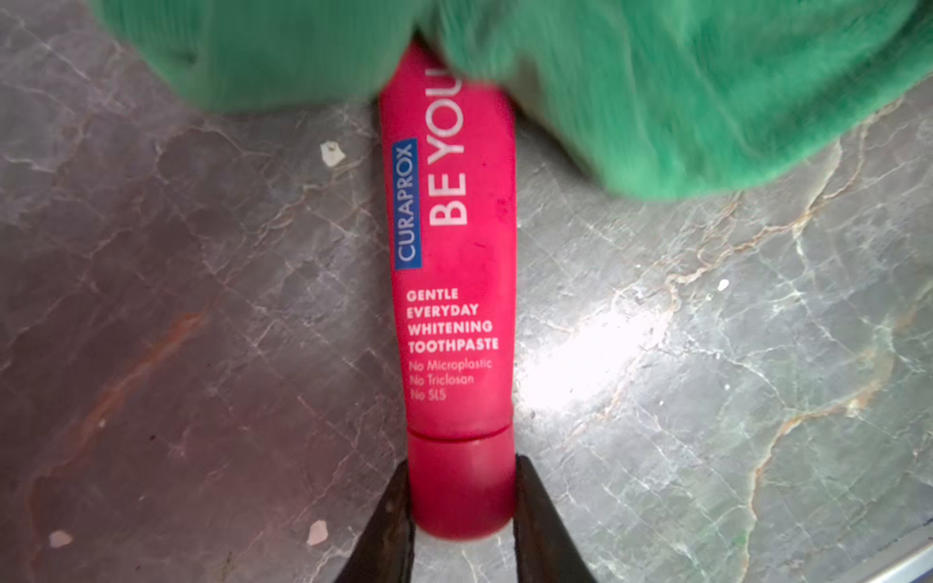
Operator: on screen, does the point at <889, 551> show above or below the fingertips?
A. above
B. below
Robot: B
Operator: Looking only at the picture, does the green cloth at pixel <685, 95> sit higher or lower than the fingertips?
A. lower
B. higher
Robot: B
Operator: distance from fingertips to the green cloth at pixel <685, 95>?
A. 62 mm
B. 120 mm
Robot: B
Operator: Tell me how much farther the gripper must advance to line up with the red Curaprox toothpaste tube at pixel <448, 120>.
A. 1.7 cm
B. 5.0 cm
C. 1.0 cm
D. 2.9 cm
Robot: D
